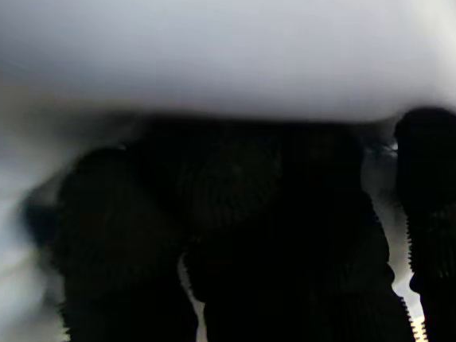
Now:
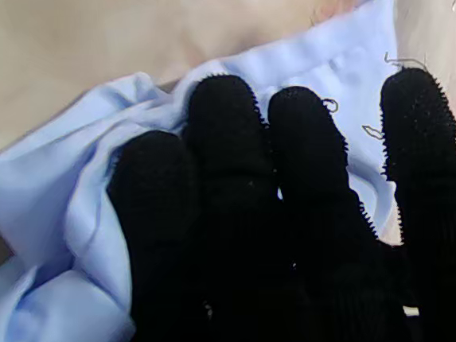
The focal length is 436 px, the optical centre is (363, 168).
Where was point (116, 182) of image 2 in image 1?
moved
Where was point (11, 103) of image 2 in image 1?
out of view
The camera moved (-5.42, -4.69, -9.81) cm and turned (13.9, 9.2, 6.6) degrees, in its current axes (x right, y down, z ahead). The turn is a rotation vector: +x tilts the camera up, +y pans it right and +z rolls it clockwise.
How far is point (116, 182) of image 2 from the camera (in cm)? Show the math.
Match in image 1: it moved, so can't triangulate
Depth ≈ 9.4 cm
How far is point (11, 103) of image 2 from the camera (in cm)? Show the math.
Match in image 1: out of view, so can't triangulate
Depth ≈ 9.4 cm
